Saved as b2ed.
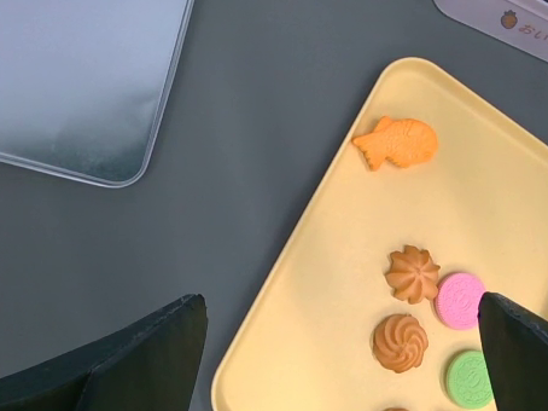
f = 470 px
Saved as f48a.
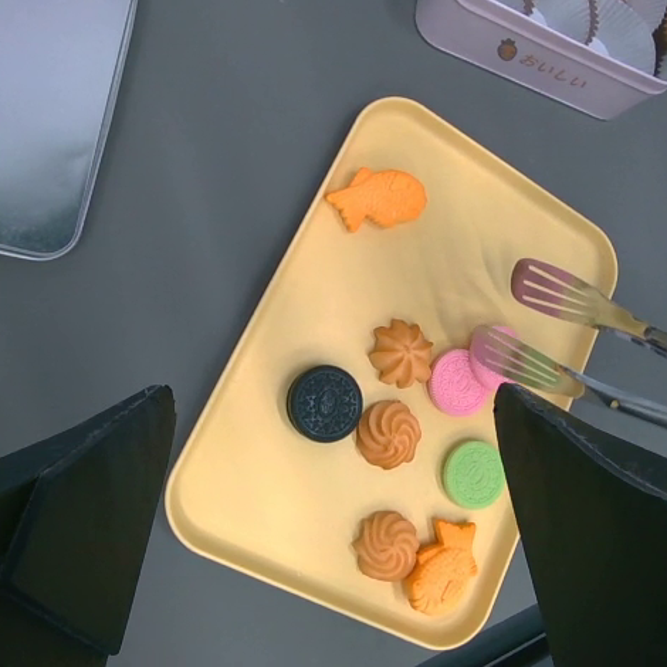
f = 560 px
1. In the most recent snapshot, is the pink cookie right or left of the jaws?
right
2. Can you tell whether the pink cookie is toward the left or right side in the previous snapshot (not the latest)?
right
